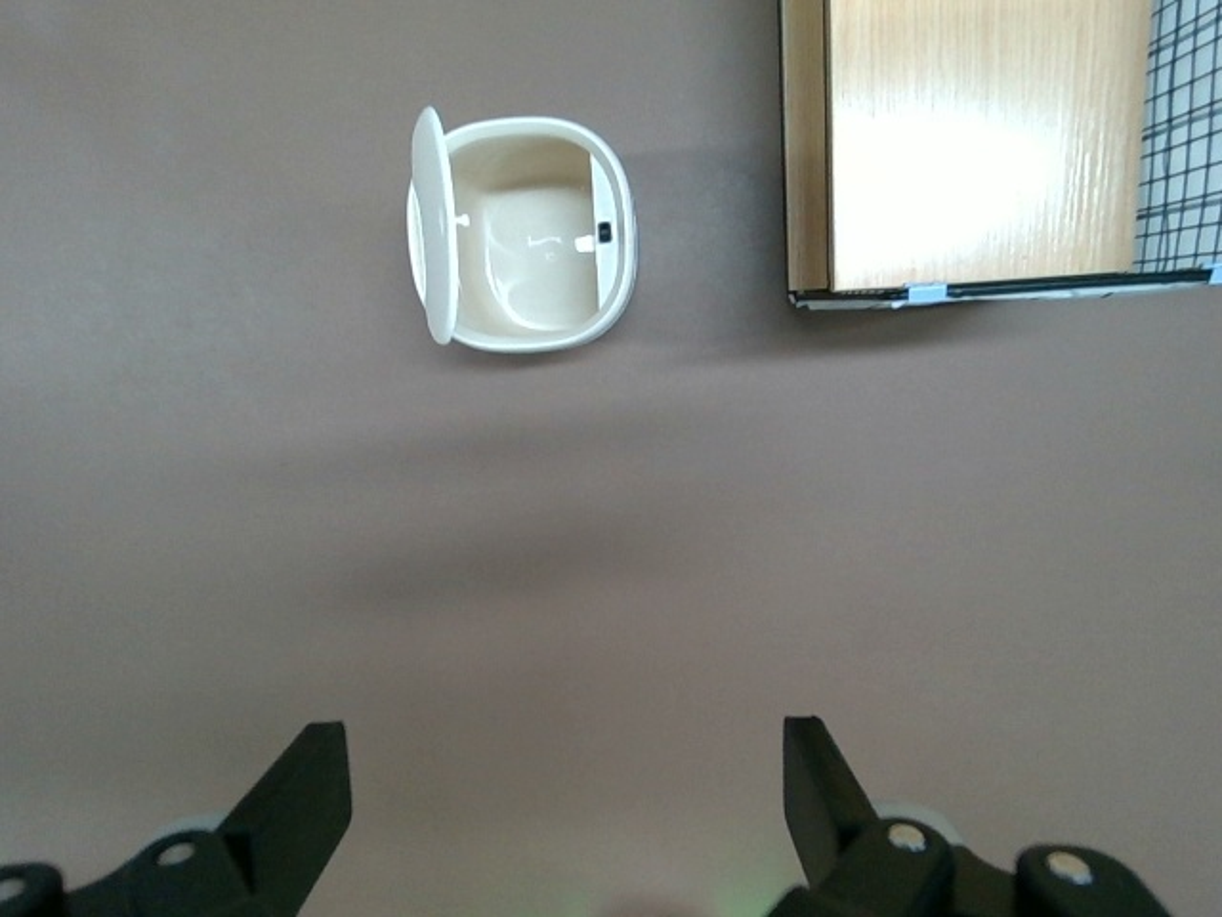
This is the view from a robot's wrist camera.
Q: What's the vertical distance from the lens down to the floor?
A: 22.5 inches
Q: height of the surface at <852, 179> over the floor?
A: 6.4 inches
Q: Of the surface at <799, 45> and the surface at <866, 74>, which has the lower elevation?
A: the surface at <799, 45>
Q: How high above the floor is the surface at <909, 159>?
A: 6.4 inches
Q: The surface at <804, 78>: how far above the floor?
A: 0.8 inches
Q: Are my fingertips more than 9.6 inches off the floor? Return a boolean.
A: true
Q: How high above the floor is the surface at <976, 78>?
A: 6.4 inches
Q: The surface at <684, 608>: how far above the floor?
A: 0.0 inches
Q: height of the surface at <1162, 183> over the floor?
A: 6.9 inches
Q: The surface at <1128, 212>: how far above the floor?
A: 6.4 inches
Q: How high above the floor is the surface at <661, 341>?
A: 0.0 inches
